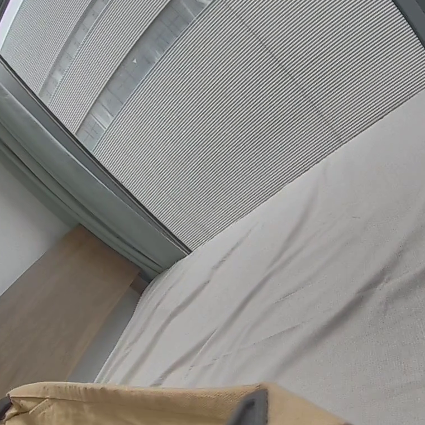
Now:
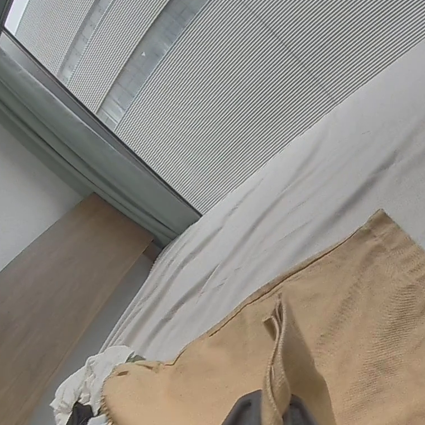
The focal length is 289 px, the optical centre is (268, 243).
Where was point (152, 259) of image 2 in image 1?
[139, 293]
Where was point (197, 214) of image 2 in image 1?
[185, 250]
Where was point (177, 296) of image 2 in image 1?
[166, 357]
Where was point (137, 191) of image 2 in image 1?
[124, 226]
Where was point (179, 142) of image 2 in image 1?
[167, 177]
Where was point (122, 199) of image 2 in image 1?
[108, 232]
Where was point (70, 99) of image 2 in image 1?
[57, 127]
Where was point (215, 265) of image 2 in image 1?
[204, 335]
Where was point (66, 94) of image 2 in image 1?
[53, 121]
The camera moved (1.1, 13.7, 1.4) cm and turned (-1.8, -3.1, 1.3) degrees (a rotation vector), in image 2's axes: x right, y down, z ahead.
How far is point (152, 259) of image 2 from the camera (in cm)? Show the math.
In image 1: (139, 293)
Lens distortion: too large to triangulate
Estimated depth: about 137.9 cm
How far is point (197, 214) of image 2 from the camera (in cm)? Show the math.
In image 1: (185, 250)
Lens distortion: small
Corrected for the turn = (185, 250) rotated by (1.8, 3.1, -1.3) degrees = (202, 243)
Parallax in y = 243 - 214 = 29 px
Pixels from centre = 243 - 243 = 0 px
Depth = (focal length * move down - pixels from centre * move ahead) / parallax = (289 * 13.7 - 0 * 1.4) / 29 = (3959.3 - 0) / 29 = 3959.3 / 29 = 136.5 cm
